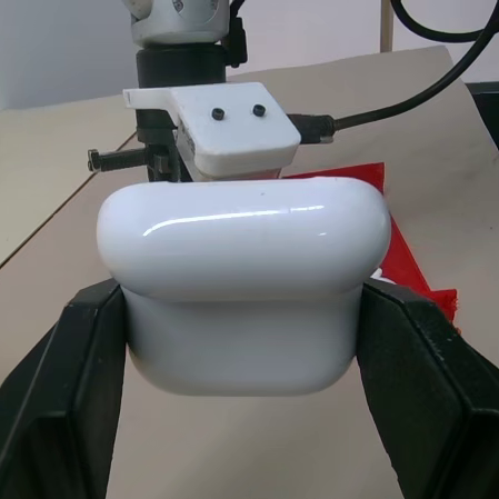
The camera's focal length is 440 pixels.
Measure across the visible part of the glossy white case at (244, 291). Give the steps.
Real size ≈ 4.5 cm
Edge pixels: (241, 181), (248, 395)
Size in pixels = sqrt((248 - 241)^2 + (395 - 181)^2) = 214 px
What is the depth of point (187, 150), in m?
0.170
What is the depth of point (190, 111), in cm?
16.8
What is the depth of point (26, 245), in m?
0.375
